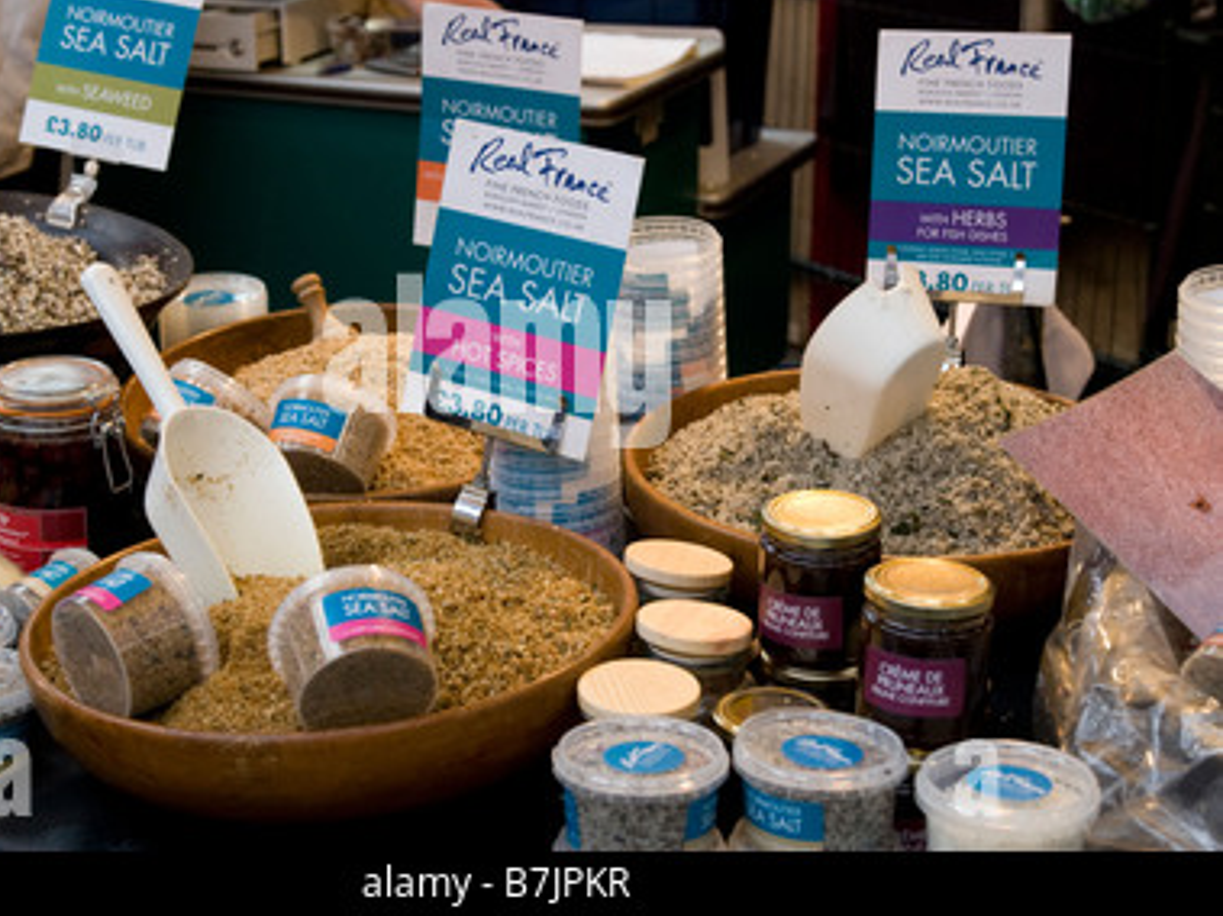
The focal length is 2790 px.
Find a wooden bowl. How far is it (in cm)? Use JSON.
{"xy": [343, 749], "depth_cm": 143.9}
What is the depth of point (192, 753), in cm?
144.2
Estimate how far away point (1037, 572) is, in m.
1.62
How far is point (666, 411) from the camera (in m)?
1.84
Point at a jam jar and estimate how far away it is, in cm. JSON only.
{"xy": [56, 459], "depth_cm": 174.1}
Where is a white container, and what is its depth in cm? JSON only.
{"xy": [818, 782], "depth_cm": 137.2}
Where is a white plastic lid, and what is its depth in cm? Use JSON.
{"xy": [1008, 788], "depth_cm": 137.5}
